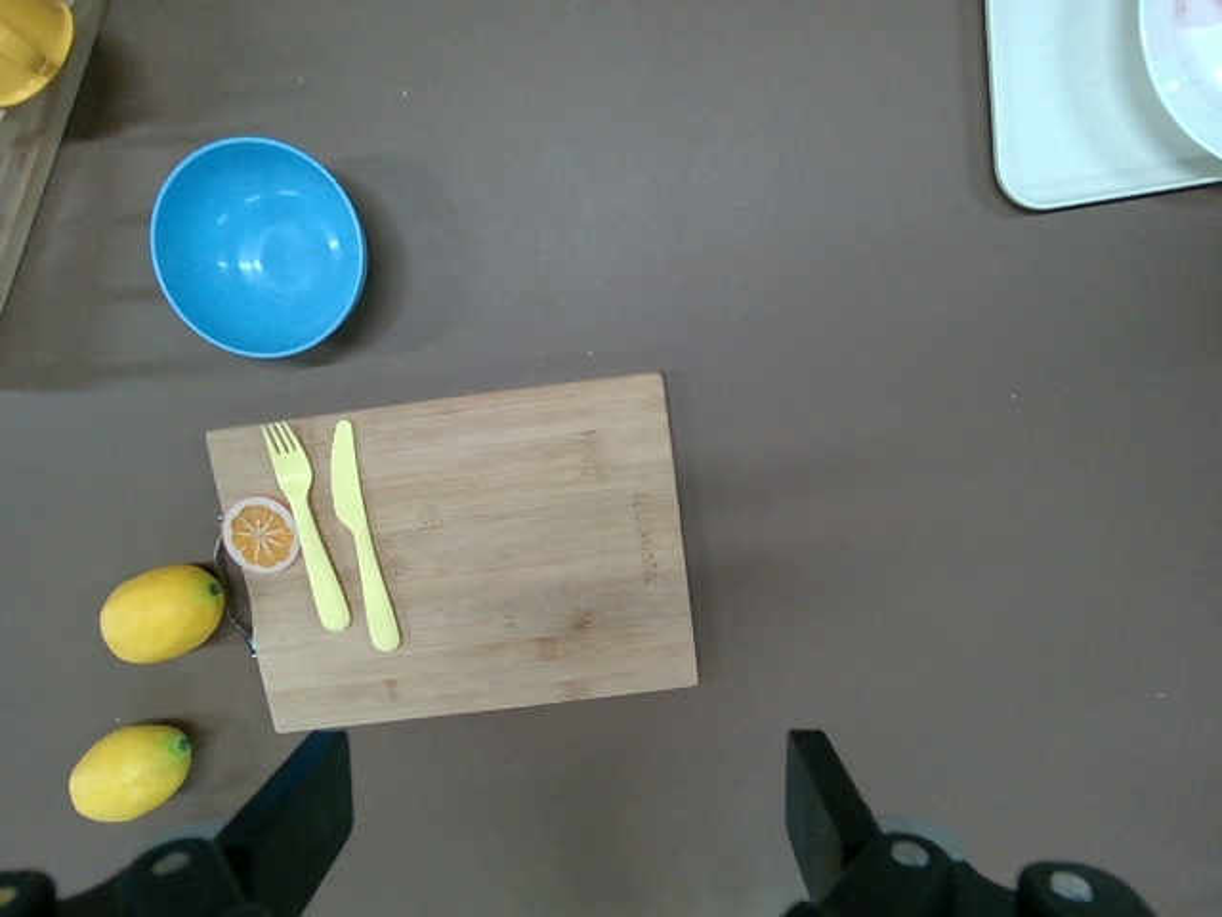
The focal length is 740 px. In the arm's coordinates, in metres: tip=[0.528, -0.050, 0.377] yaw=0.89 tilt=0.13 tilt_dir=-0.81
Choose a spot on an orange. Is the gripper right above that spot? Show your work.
Orange: pixel (260, 539)
Going straight down, the gripper lands at: (610, 443)
Offset right in the image ≈ -0.257 m
Offset up in the image ≈ -0.065 m
Image right, in the arm's axes = (cos(yaw), sin(yaw)) = (cos(0.89), sin(0.89)) = (0.629, 0.777)
Image up, in the arm's axes = (-sin(yaw), cos(yaw)) = (-0.777, 0.629)
Move = offset right × image right + offset up × image up = -0.257 × (0.629, 0.777) + (-0.065) × (-0.777, 0.629) = (-0.111, -0.241) m
New position = tip + move = (0.528, -0.050) + (-0.111, -0.241) = (0.417, -0.291) m
Length of the move = √((-0.111)² + (-0.241)²) = 0.265 m
Lined up (within 0.02 m)? 0.265 ≥ 0.02, so no
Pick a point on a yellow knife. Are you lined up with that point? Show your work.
Yellow knife: pixel (346, 478)
Going straight down, the gripper lands at: (610, 443)
Offset right in the image ≈ -0.191 m
Offset up in the image ≈ -0.022 m
Image right, in the arm's axes = (cos(yaw), sin(yaw)) = (cos(0.89), sin(0.89)) = (0.629, 0.777)
Image up, in the arm's axes = (-sin(yaw), cos(yaw)) = (-0.777, 0.629)
Move = offset right × image right + offset up × image up = -0.191 × (0.629, 0.777) + (-0.022) × (-0.777, 0.629) = (-0.103, -0.162) m
New position = tip + move = (0.528, -0.050) + (-0.103, -0.162) = (0.425, -0.212) m
Length of the move = √((-0.103)² + (-0.162)²) = 0.192 m
Lined up (within 0.02 m)? 0.192 ≥ 0.02, so no
